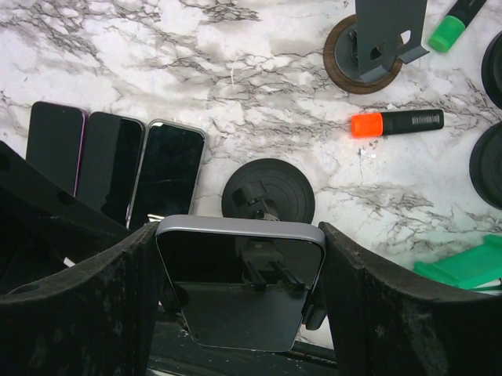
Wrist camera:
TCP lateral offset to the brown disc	11.4 centimeters right
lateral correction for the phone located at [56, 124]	left
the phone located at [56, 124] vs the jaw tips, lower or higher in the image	higher
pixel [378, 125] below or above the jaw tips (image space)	above
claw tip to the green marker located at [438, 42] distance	35.0 centimeters
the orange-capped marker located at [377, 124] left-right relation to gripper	right
